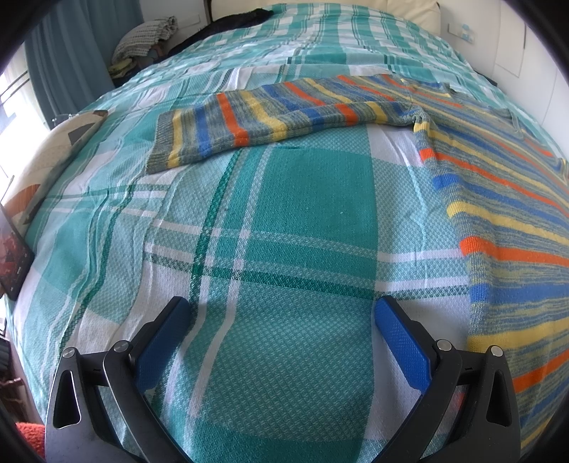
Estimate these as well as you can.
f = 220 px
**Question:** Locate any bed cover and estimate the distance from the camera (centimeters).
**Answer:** (285, 221), 11.2 centimeters

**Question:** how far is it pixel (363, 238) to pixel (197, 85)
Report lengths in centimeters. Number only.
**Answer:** 29.8

